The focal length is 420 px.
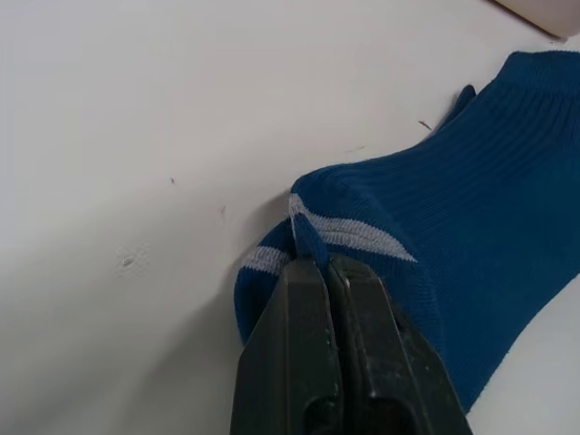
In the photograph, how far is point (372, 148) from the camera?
16.4cm

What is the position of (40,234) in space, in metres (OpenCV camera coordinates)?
(-0.065, 0.005, 0.107)

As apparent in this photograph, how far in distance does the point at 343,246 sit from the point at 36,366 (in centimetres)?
7.8

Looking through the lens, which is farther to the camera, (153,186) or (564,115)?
(564,115)

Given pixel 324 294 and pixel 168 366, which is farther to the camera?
pixel 168 366

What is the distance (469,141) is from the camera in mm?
158

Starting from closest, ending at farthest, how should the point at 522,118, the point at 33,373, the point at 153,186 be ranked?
the point at 33,373 → the point at 153,186 → the point at 522,118

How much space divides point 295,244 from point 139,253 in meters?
0.045

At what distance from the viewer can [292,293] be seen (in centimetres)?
7.1

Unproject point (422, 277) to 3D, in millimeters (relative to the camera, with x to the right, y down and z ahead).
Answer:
(36, 16, 112)

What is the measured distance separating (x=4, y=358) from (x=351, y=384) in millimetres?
80

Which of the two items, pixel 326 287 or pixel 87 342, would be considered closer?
pixel 326 287

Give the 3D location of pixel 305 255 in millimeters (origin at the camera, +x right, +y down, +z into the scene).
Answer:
(3, 9, 96)

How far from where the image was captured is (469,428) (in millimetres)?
56

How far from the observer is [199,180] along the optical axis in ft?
0.432

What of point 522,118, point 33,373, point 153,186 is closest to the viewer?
point 33,373

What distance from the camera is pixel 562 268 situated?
0.485ft

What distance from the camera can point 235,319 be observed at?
113 mm

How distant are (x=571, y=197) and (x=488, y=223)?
0.145 ft

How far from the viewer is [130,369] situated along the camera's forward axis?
0.328 feet

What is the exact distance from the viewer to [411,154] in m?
0.147

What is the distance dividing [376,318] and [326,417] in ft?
0.058
